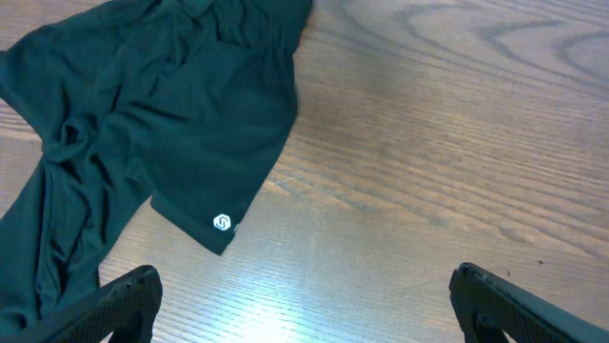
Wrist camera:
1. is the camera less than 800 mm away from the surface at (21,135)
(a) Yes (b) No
a
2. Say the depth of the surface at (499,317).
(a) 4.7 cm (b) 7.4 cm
b
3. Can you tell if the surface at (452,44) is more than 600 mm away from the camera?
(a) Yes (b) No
b
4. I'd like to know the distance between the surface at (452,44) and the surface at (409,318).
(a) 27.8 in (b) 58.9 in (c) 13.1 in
c
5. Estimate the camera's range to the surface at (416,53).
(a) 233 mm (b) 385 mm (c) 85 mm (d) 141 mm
b
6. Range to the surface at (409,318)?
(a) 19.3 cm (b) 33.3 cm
b
